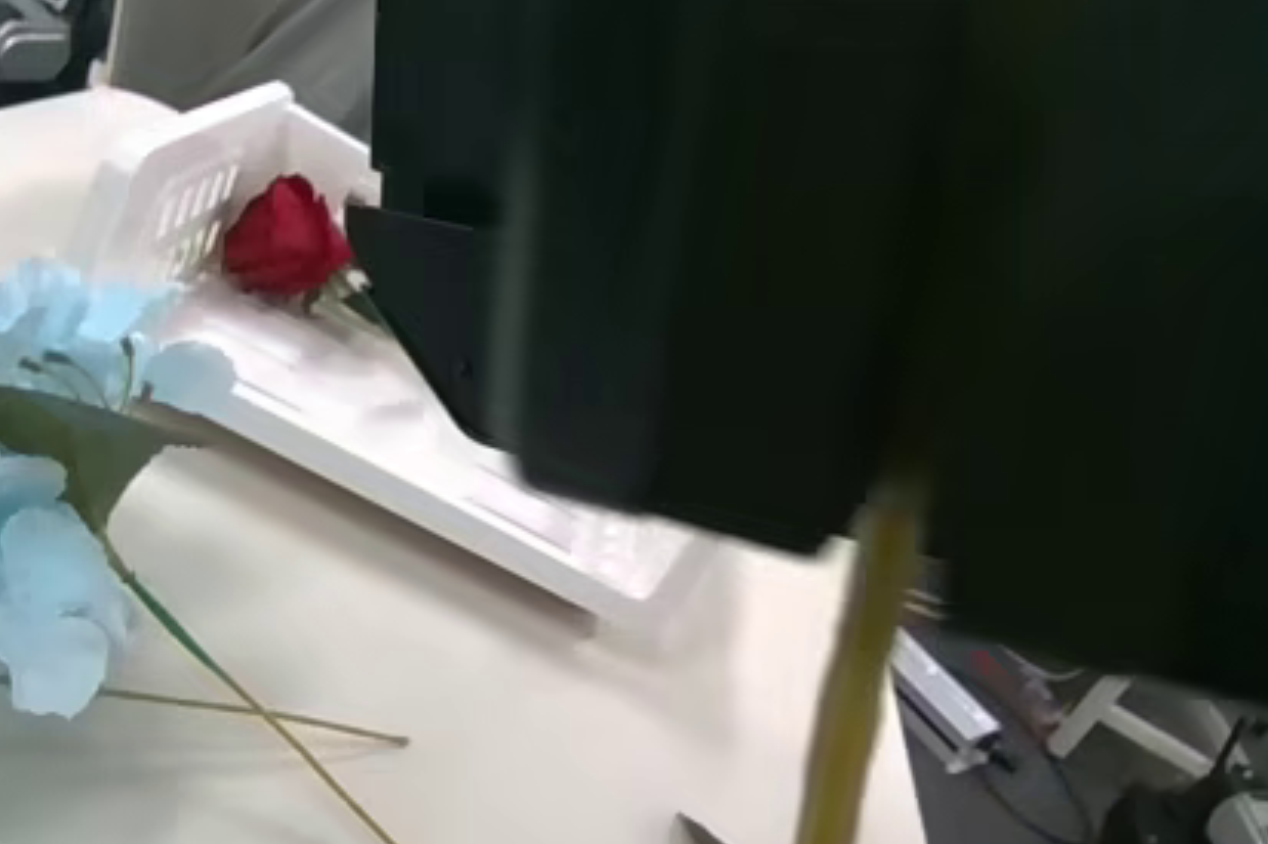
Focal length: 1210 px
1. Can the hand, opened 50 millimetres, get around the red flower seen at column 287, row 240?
No.
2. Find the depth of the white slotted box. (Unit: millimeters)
730 millimetres.
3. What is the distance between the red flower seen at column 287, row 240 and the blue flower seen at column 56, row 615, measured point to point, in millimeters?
448 millimetres.
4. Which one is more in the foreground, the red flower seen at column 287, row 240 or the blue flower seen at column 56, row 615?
The blue flower.
